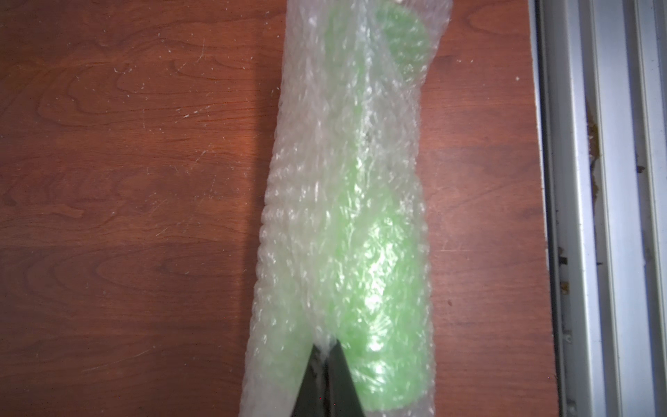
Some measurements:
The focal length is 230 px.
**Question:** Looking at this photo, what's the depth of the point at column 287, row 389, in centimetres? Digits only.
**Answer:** 9.1

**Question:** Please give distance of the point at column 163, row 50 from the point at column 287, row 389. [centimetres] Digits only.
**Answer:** 24.5

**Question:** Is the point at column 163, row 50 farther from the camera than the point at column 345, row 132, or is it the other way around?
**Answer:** point at column 163, row 50

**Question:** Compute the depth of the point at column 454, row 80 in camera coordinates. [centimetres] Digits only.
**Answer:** 17.2

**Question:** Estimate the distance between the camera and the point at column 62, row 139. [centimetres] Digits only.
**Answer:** 19.4

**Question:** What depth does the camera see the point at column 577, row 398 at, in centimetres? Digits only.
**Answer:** 16.1

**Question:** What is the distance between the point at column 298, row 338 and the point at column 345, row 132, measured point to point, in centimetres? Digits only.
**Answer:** 7.4

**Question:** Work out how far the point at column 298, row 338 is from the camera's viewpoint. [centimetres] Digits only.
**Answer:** 8.8

